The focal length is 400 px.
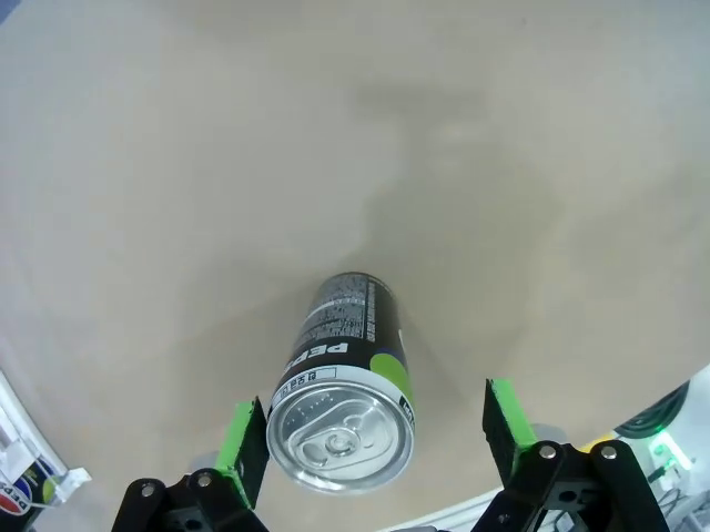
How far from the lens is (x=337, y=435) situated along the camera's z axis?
0.398 ft

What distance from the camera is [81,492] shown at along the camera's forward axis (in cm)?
34.0

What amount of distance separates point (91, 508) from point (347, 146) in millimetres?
484

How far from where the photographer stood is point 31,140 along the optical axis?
0.231 m

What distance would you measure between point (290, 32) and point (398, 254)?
0.161 meters

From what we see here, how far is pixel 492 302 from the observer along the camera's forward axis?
26.6 cm

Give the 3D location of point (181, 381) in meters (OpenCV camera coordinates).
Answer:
(-0.143, 0.075, 0.288)

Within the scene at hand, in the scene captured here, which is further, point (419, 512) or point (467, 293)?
point (419, 512)

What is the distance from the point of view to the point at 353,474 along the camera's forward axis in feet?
0.408

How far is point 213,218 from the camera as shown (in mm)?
251

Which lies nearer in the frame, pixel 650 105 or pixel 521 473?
pixel 521 473

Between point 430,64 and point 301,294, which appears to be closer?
point 430,64

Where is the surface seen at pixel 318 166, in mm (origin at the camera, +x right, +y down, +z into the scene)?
(-28, -75, 241)

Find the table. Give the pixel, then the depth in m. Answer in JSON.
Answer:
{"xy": [334, 133], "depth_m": 0.235}

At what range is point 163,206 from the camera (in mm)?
249

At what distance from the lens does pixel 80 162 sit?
0.238m

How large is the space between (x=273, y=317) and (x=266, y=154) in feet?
0.360

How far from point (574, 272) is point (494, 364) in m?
0.089
